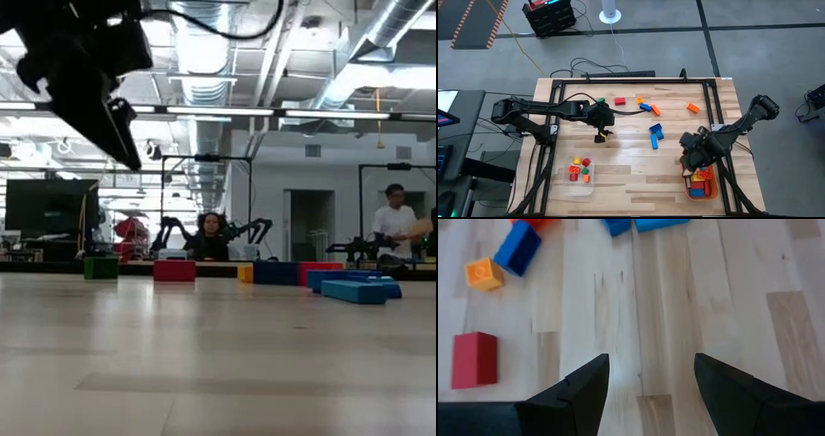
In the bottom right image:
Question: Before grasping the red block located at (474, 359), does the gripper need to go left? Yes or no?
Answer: Yes.

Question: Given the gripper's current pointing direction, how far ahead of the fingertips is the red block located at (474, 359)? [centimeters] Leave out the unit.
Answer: 9.2

